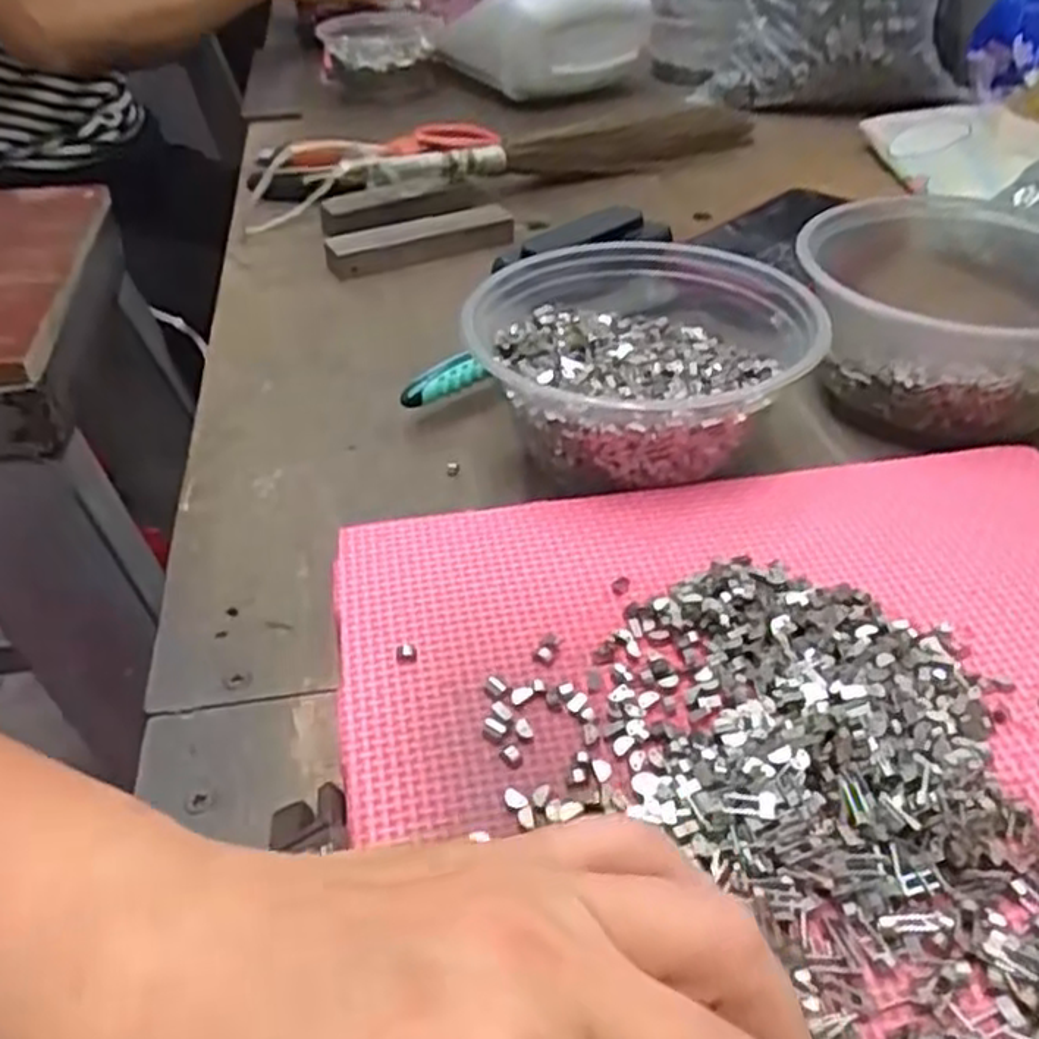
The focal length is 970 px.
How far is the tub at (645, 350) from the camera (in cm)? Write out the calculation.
Opposite edges: (462, 336), (831, 336)
Physical size ≈ 14.9 cm
Apparent size = 831 − 462 = 369 px
Depth = focal length × physical size / apparent size = 970 × 14.9 / 369 = 39.2 cm
